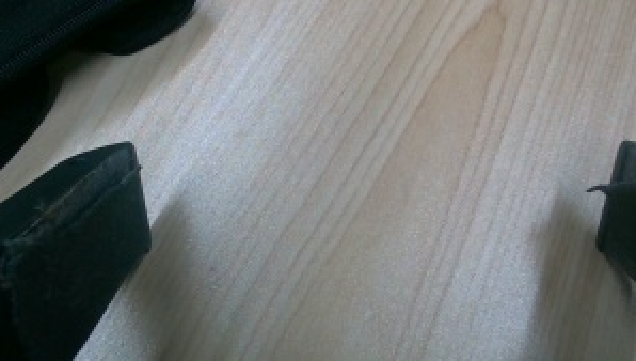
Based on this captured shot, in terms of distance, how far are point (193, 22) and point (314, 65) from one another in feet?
0.111

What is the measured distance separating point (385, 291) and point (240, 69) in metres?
0.062

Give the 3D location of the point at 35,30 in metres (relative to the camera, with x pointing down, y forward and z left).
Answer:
(-0.032, 0.099, 0.060)

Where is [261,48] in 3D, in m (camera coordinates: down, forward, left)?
(-0.033, 0.114, 0.014)

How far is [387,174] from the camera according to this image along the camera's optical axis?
0.101 meters

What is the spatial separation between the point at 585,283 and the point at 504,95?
4.5cm

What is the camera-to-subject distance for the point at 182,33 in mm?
116

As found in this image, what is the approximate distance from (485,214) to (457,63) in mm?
38

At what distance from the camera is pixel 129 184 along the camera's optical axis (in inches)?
3.08

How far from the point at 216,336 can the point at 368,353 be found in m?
0.029

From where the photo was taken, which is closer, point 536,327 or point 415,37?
point 536,327

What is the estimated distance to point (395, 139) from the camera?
104 mm

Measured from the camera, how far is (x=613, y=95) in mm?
106

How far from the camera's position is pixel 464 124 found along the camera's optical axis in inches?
4.11

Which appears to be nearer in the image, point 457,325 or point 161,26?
point 457,325

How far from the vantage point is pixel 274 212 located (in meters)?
0.099

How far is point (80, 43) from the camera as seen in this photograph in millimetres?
115

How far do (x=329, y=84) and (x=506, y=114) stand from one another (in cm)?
4.2

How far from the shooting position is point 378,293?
0.303 ft

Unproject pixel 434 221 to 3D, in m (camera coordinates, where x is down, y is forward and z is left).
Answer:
(0.009, 0.097, -0.025)
